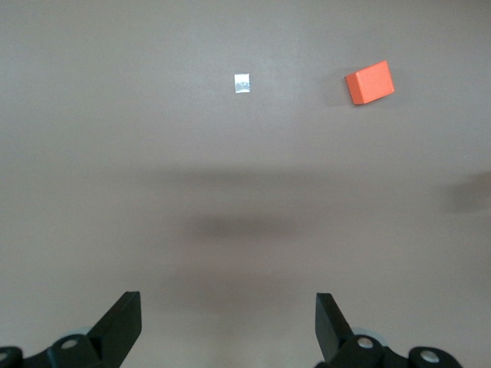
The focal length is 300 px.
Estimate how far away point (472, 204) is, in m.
0.54
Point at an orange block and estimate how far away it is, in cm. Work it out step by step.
Position in the image: (370, 83)
Endpoints: (364, 68), (376, 98)
Apparent size = √((376 - 364)² + (98 - 68)²) = 32 px
Real size ≈ 4.8 cm
Distance from the camera = focal length · real size / apparent size = 300 · 4.8 / 32 = 45.0 cm
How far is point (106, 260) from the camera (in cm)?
56.5
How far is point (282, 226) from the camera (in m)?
0.55
